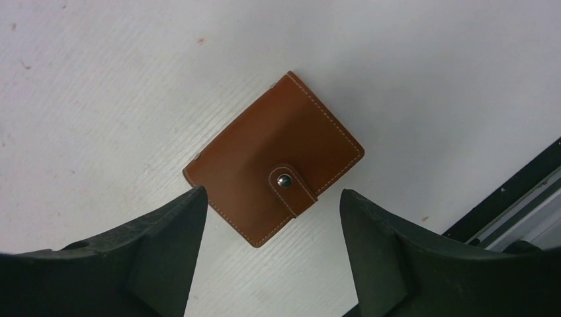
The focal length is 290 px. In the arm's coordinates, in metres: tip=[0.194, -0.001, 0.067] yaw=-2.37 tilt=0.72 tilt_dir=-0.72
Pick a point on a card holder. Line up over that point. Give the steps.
Card holder: at (281, 153)
Spot straight below the gripper: (277, 175)
Gap right in the image: about 0.003 m
Gap up in the image: about 0.014 m
Image right, in the arm's axes = (cos(yaw), sin(yaw)) = (cos(-2.37), sin(-2.37)) = (-0.717, -0.697)
Image up, in the arm's axes = (-sin(yaw), cos(yaw)) = (0.697, -0.717)
Move = gap right * image right + gap up * image up = 0.003 * (-0.717, -0.697) + 0.014 * (0.697, -0.717) = (0.008, -0.012) m
Goal = tip + move = (0.194, -0.001) + (0.008, -0.012) = (0.202, -0.013) m
Length of the move = sqrt(0.008^2 + (-0.012)^2) = 0.014 m
Lined up to begin with (within 0.02 m)? 0.014 < 0.02, so yes
